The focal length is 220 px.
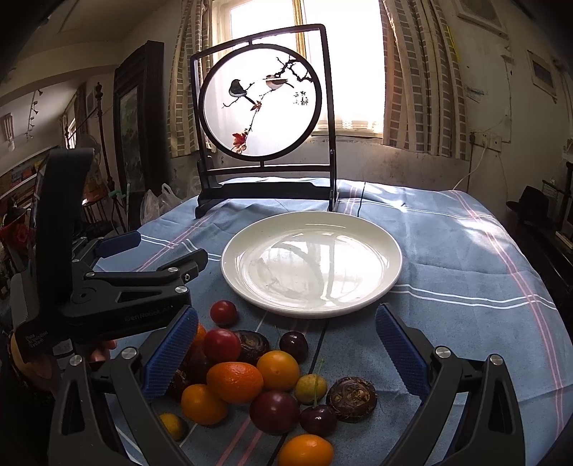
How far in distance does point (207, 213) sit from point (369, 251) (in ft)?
1.40

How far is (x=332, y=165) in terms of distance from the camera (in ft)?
1.48

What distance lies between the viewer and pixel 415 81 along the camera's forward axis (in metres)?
0.62

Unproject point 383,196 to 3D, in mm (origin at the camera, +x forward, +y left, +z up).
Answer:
(562, -265, 132)

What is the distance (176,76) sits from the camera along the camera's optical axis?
890 mm

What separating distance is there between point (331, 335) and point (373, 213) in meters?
0.34

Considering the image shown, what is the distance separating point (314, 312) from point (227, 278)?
11.4cm

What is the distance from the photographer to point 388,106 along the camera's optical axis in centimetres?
76.0

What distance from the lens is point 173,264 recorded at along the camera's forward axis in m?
0.14

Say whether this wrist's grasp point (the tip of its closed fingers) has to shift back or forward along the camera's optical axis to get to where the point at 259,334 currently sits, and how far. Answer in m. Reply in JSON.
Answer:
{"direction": "forward", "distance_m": 0.079}

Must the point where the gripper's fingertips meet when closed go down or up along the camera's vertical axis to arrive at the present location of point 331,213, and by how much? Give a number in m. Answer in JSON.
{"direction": "up", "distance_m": 0.093}

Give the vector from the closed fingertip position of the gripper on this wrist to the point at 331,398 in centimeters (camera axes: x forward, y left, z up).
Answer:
(1.3, -3.3, -8.6)

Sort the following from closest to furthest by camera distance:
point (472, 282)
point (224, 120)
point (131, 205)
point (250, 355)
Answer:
point (250, 355) → point (472, 282) → point (224, 120) → point (131, 205)

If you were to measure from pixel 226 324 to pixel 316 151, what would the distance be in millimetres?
1081

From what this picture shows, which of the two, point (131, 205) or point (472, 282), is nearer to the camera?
point (472, 282)

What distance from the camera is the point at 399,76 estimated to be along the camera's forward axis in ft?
2.20

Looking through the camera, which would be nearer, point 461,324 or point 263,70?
point 461,324

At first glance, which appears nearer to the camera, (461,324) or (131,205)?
(461,324)

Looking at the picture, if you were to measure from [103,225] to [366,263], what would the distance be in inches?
125.52

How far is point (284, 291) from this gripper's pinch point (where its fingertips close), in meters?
0.15

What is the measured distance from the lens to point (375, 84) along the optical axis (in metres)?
0.83

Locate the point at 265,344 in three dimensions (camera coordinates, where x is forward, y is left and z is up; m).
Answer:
(0.196, 0.021, -0.096)

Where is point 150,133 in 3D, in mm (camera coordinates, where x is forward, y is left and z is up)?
(1211, 980, 788)

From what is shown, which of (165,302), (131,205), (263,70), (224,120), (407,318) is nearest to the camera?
(165,302)

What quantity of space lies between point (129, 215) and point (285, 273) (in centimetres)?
184.4

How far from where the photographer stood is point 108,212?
2.01 metres

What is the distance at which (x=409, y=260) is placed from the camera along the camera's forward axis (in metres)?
0.31
